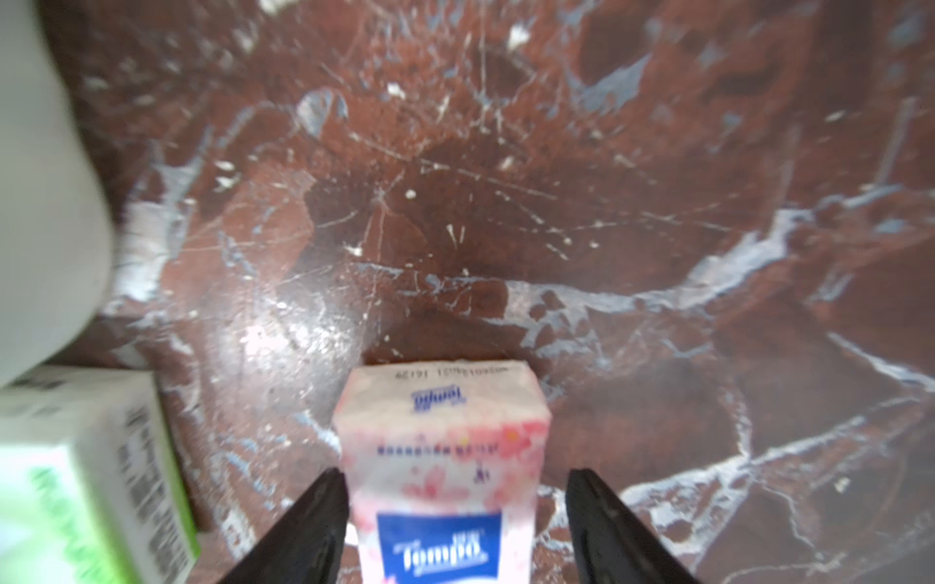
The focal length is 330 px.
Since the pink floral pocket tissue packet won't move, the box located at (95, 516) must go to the right in the image to meet it.
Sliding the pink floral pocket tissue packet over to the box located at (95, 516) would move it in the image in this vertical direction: down.
